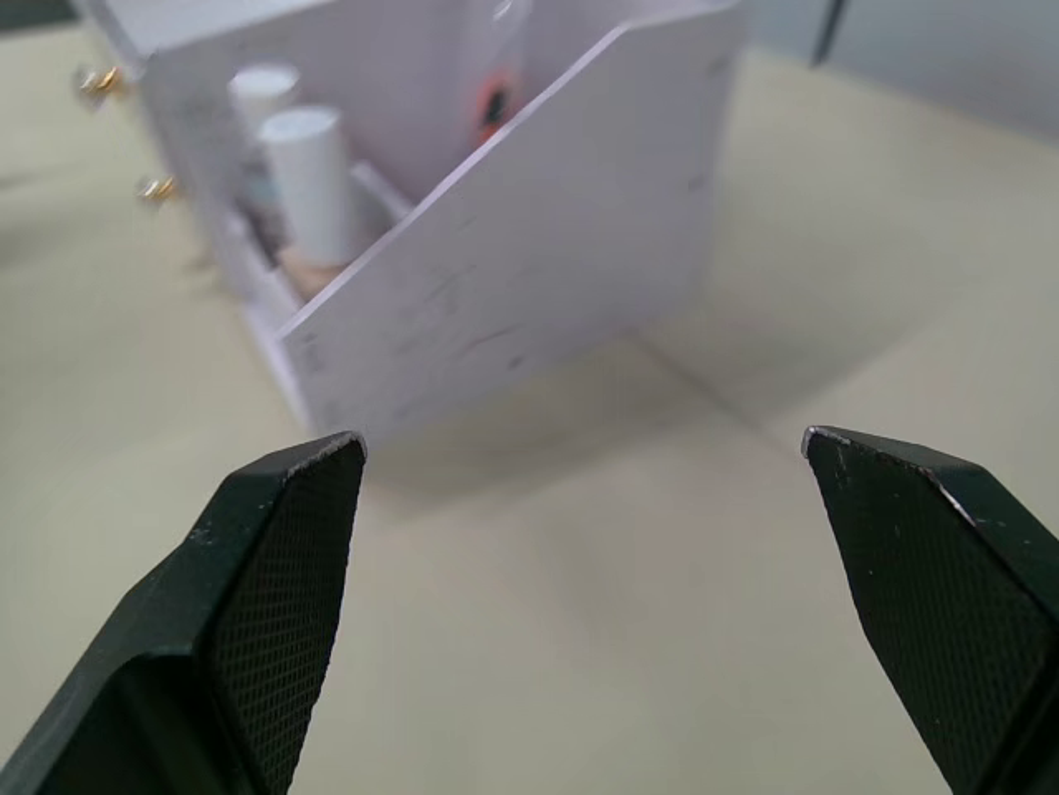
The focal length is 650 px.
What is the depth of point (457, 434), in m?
0.240
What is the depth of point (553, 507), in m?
0.218
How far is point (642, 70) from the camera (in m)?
0.223
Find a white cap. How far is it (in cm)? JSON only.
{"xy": [303, 141], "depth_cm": 19.2}
